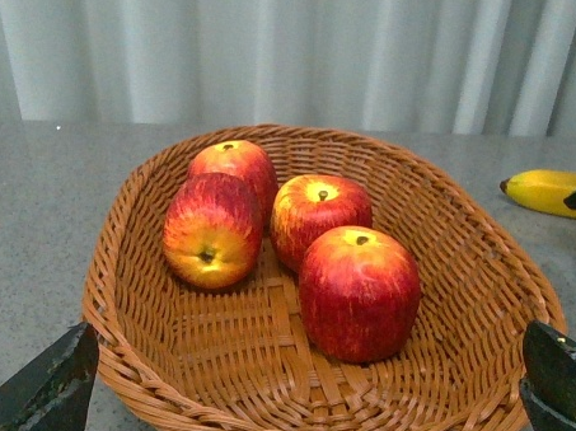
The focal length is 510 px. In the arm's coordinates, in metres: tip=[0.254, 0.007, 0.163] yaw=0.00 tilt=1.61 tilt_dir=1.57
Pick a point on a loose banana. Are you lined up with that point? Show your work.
Loose banana: pixel (561, 190)
Going straight down, the gripper lands: below the image
Gap right in the image ≈ 0.270 m
Gap up in the image ≈ 0.336 m
Image right, in the arm's axes = (cos(yaw), sin(yaw)) = (cos(0.00), sin(0.00)) = (1.000, 0.000)
Image up, in the arm's axes = (-sin(yaw), cos(yaw)) = (0.000, 1.000)
Move = gap right * image right + gap up * image up = 0.270 * (1.000, 0.000) + 0.336 * (0.000, 1.000) = (0.270, 0.336) m
Target = tip + move = (0.254, 0.007) + (0.270, 0.336) = (0.524, 0.343) m
Length of the move = sqrt(0.270^2 + 0.336^2) = 0.431 m
Lined up (within 0.02 m)? 0.431 >= 0.02, so no
